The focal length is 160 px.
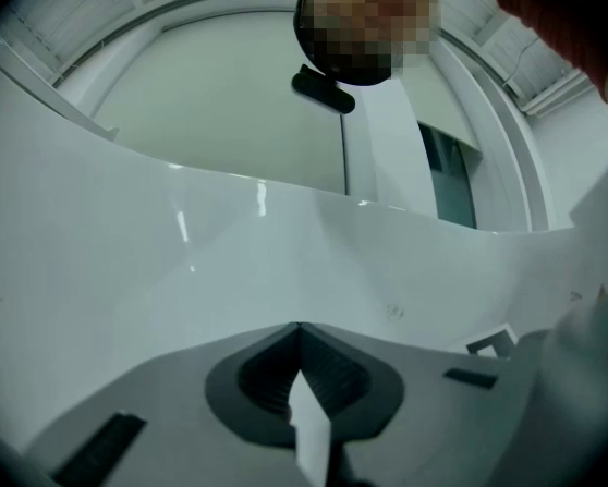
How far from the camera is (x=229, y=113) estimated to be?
528 millimetres

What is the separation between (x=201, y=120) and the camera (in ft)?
1.673

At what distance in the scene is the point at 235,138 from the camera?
0.528 metres

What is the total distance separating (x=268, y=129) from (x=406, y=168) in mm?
508

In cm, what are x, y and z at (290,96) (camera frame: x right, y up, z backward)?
(-5.7, 63.3, -56.3)

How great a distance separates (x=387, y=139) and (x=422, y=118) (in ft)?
1.652

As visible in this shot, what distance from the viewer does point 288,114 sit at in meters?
0.557

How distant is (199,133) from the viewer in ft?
1.667

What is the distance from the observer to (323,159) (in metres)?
0.549

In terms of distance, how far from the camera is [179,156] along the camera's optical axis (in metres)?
0.493

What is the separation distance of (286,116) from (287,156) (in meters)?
0.196

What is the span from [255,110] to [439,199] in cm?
129.6

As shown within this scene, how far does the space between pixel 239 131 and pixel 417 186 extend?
0.651 meters

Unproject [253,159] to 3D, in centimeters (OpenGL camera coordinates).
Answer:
(-18.0, 30.0, -53.4)

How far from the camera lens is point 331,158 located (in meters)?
0.551

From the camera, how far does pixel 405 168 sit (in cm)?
42.7

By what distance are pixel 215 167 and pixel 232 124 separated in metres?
0.197

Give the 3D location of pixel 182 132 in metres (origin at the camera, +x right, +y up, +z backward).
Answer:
(-0.491, 0.452, -0.497)
